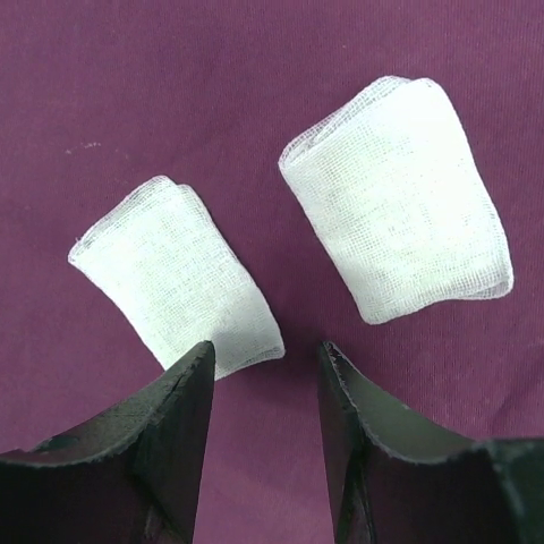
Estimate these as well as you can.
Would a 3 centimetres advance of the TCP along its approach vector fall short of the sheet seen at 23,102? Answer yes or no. Yes
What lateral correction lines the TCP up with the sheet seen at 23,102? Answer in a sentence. To be in line with the sheet seen at 23,102, the fingertips should slide 8.0 centimetres to the left.
